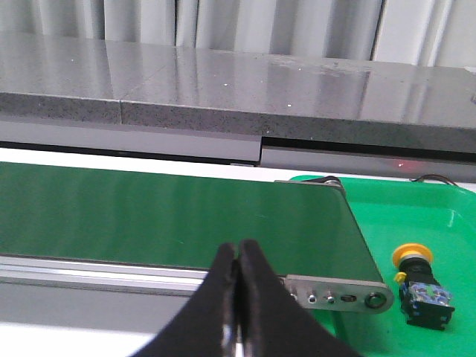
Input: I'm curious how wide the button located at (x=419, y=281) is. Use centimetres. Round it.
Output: about 4 centimetres
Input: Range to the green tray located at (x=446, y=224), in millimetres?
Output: about 478 millimetres
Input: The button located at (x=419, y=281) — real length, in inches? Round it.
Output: about 3 inches
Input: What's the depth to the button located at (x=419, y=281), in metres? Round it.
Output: about 0.33 metres
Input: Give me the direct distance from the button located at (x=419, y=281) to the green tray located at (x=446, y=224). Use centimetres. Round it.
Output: about 18 centimetres
